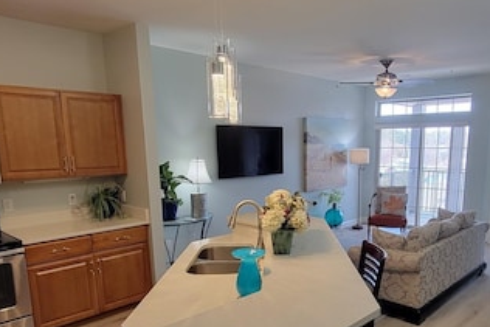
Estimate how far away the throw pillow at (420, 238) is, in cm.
372.0
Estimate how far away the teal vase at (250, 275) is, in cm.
189.8
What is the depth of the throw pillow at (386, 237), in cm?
379.5
